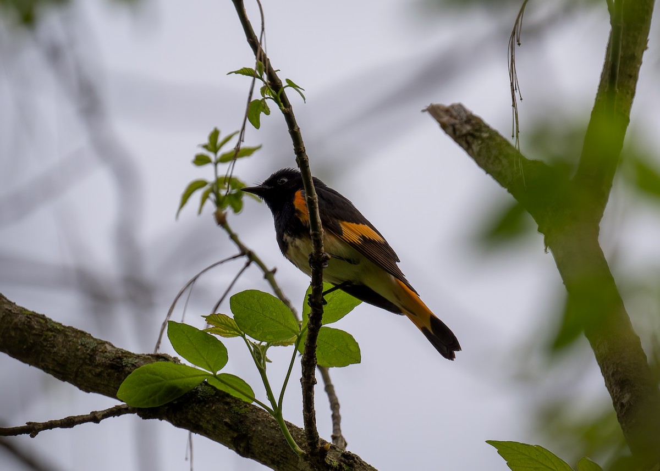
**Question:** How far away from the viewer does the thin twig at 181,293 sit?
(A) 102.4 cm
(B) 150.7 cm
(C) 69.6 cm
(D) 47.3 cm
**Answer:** D

